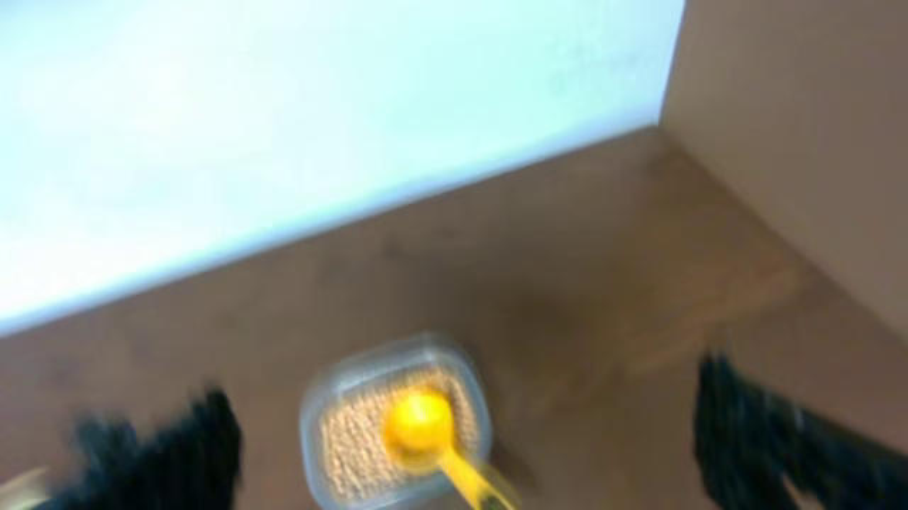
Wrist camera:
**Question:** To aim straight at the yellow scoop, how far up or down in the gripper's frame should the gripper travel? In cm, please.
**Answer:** Down 23.8 cm

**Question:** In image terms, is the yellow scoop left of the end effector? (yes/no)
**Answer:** Yes

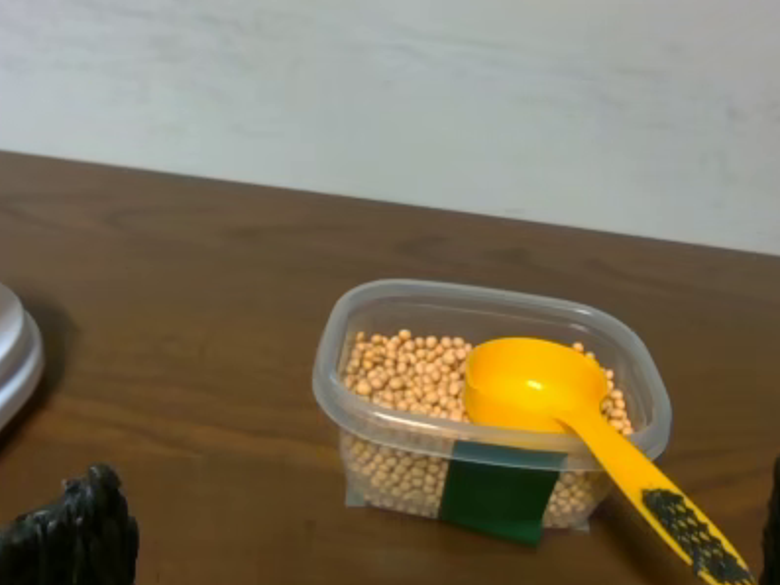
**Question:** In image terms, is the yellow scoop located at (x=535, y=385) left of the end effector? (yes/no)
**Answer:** No

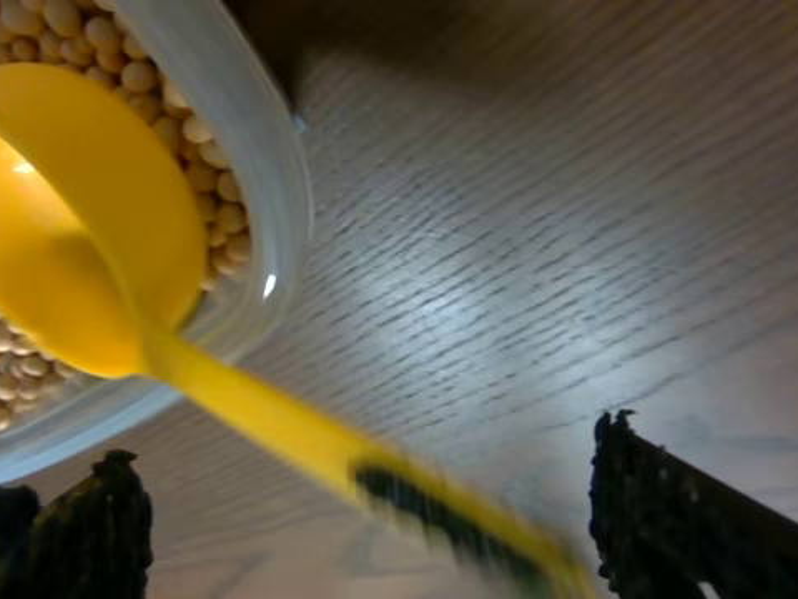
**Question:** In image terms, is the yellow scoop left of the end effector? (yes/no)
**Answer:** Yes

